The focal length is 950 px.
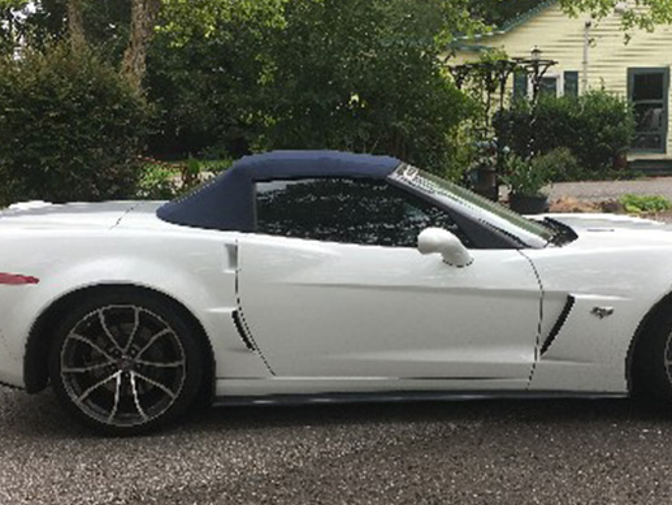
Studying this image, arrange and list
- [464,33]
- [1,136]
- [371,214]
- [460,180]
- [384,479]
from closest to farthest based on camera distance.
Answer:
[384,479]
[371,214]
[1,136]
[460,180]
[464,33]

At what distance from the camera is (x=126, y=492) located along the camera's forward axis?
3878mm

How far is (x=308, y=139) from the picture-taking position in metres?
10.5

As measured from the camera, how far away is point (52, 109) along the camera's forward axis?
8937 millimetres

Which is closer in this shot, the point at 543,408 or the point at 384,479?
the point at 384,479

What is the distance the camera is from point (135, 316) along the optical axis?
446 centimetres

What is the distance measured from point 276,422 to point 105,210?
144cm

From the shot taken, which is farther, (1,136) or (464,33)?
(464,33)

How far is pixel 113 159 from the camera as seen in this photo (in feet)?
30.6

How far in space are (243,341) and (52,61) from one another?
5518 mm

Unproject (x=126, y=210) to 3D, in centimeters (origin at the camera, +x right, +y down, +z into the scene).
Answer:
(-109, -22, 511)

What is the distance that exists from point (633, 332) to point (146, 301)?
2.27 meters

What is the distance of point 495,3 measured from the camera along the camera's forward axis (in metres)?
37.5

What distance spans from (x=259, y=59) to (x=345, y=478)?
734cm

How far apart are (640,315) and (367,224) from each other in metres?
1.36

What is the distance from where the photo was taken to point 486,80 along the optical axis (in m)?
14.2

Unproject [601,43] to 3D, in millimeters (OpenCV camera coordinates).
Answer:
(7049, -5550, 25163)

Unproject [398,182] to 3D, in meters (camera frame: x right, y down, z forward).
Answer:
(0.30, -0.34, 4.61)

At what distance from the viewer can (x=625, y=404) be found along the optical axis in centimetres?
476

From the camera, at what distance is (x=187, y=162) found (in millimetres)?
11711

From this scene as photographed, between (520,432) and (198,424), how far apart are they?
61.7 inches

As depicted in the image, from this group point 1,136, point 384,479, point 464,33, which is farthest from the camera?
point 464,33
